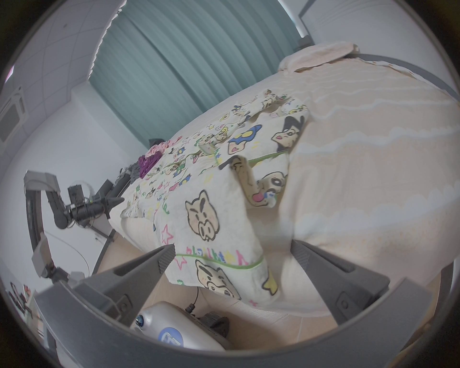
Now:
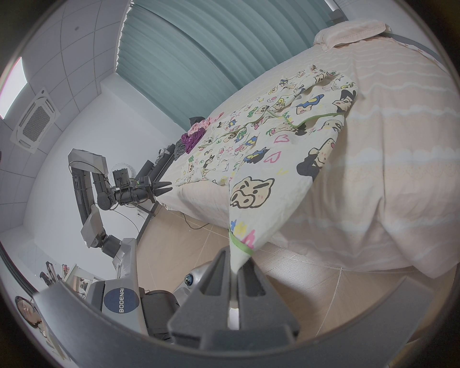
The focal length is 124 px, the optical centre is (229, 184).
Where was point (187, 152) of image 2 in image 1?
[141, 176]
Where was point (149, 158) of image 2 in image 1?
[108, 178]
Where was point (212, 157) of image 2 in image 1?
[153, 190]
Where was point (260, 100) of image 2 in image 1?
[210, 127]
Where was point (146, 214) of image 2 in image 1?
[105, 239]
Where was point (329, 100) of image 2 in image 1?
[268, 133]
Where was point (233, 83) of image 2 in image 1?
[199, 106]
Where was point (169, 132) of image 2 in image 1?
[132, 151]
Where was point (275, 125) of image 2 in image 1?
[205, 166]
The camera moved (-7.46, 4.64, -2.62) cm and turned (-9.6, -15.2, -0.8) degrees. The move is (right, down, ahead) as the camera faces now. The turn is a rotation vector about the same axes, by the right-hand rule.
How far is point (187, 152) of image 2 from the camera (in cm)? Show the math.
In image 1: (141, 176)
Lens distortion: too large to triangulate
Estimated depth ≈ 85.1 cm
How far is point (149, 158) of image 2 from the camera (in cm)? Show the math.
In image 1: (108, 178)
Lens distortion: too large to triangulate
Estimated depth ≈ 240.9 cm
